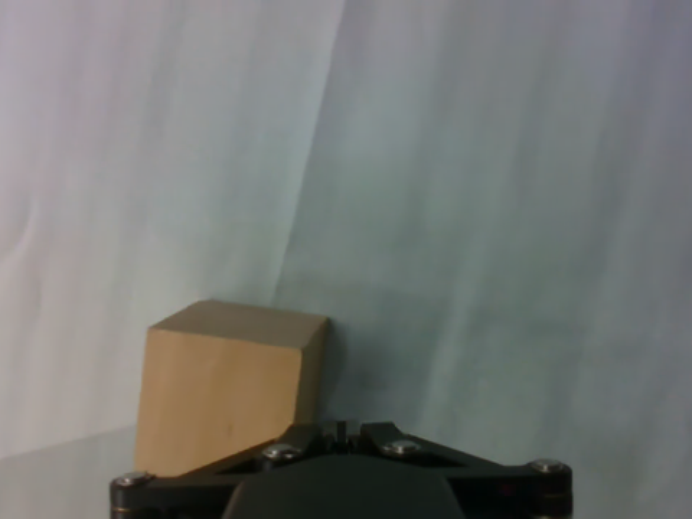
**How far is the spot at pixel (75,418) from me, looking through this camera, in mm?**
Approx. 306 mm

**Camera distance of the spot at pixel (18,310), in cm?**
Approx. 30.3 cm

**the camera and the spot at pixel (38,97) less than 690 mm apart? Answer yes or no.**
Yes

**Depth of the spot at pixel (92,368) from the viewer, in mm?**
Approx. 303 mm

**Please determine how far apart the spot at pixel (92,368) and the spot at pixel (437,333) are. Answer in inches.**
Approx. 6.2 in

